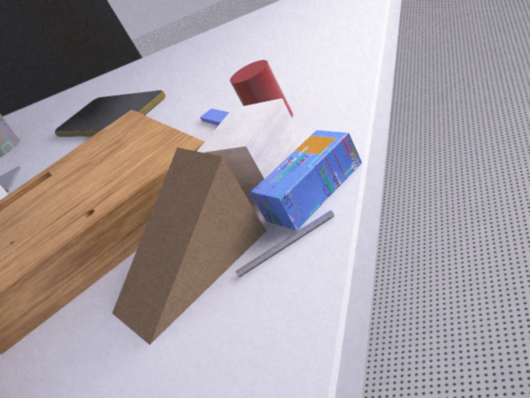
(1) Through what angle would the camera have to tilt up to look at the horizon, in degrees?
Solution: 29
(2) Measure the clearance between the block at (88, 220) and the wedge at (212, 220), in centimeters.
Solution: 3.2
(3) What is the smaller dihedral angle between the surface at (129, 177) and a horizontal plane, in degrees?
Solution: 0
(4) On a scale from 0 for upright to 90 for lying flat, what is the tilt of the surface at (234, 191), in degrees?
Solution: 0
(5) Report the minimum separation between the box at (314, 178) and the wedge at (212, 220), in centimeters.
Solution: 0.6
